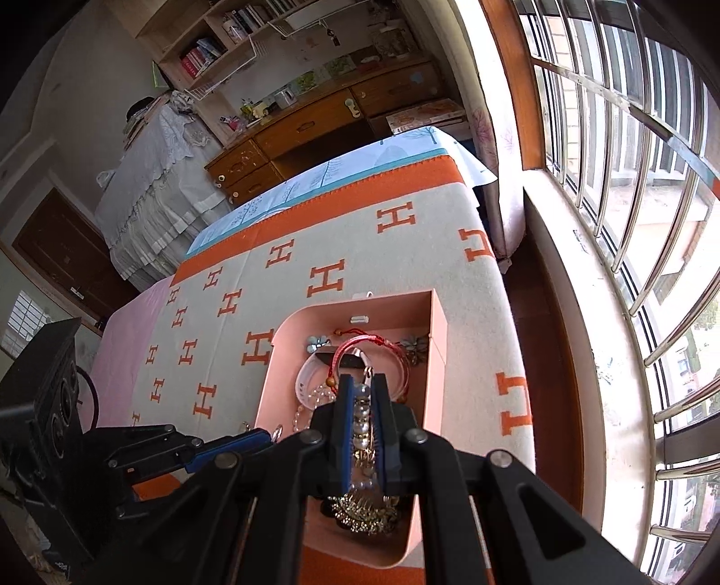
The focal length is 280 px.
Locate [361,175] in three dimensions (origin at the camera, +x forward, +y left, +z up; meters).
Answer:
(0.409, -0.001, 0.218)

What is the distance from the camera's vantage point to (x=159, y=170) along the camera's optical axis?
1.11 meters

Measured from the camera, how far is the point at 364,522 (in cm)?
13.8

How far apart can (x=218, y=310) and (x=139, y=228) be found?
1731 millimetres

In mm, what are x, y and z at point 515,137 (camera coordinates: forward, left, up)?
(529, -403, 451)

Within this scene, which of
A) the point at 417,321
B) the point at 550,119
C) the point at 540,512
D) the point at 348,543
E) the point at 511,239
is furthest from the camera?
the point at 511,239

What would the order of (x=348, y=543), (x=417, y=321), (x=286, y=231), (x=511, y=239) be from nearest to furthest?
(x=348, y=543)
(x=417, y=321)
(x=286, y=231)
(x=511, y=239)

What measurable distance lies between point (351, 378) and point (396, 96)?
43.60 inches

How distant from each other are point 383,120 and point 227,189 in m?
0.87

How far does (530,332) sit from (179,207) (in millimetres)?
1757

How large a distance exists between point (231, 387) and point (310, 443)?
0.841 ft

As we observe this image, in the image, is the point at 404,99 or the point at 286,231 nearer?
the point at 286,231

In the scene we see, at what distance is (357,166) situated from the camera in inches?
17.05

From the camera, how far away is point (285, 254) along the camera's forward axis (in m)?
0.37

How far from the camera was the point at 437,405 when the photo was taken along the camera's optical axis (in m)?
0.16

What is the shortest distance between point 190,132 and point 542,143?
1.67 meters

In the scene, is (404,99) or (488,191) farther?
(404,99)

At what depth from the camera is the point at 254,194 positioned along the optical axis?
1275 millimetres

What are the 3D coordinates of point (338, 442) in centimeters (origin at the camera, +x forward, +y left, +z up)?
(7.6, 0.7, -4.0)

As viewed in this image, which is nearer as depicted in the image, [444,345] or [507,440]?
[507,440]

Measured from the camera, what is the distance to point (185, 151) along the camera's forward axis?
1089mm

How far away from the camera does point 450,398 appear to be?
183mm

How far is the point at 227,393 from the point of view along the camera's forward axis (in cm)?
28.5
